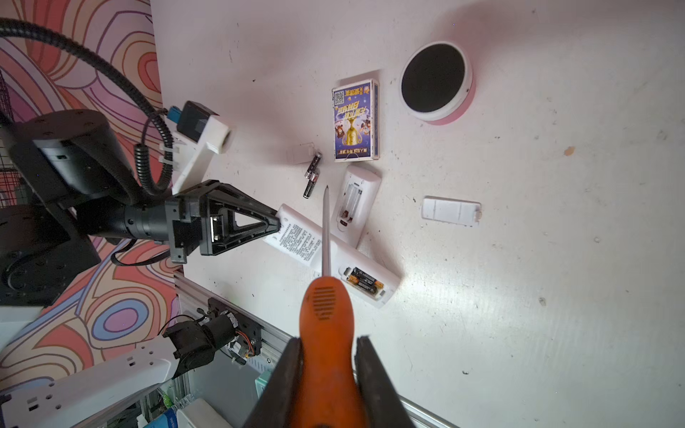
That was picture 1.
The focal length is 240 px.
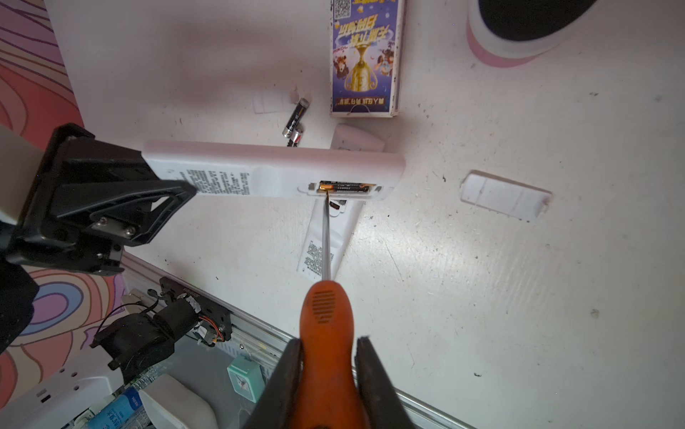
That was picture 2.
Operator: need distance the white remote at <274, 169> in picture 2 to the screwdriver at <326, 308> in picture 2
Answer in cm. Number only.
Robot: 10.3
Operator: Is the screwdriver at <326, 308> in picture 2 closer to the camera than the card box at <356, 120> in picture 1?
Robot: yes
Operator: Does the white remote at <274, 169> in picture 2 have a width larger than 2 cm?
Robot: yes
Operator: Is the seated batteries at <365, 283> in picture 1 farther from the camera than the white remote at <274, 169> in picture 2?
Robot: yes
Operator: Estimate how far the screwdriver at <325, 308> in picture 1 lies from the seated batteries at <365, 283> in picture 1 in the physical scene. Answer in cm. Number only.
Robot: 21.4
